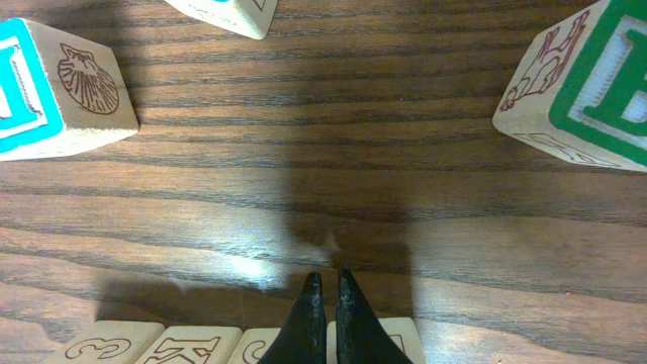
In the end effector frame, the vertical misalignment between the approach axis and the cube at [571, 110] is 56 mm up.
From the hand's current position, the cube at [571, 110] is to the right.
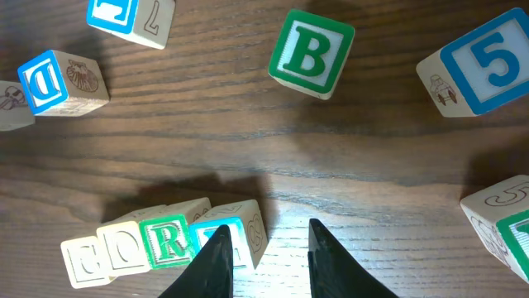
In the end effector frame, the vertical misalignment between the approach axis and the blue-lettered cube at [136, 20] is 74 mm up.
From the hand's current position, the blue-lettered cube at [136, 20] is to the left.
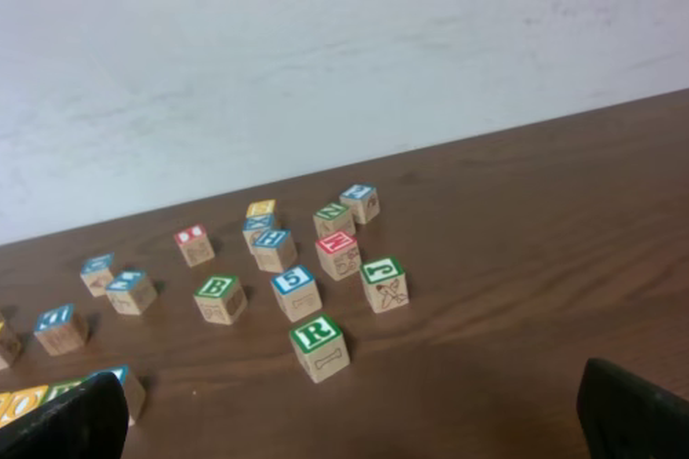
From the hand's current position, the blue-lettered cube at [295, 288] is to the left.
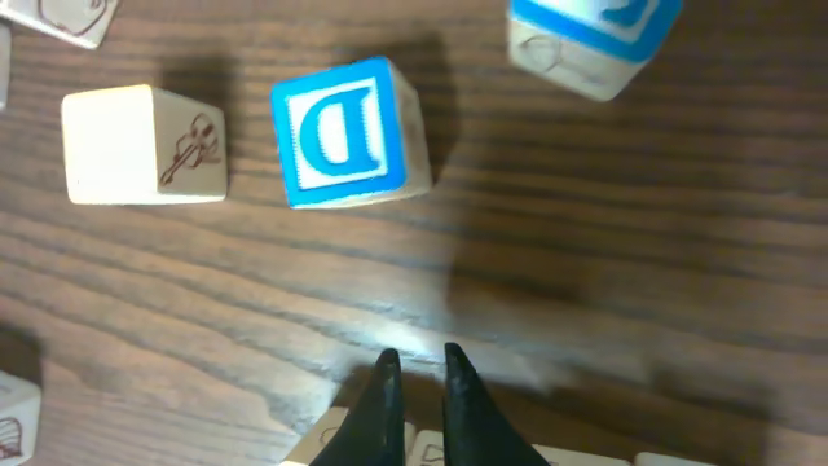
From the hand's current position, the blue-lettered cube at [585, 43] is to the right.
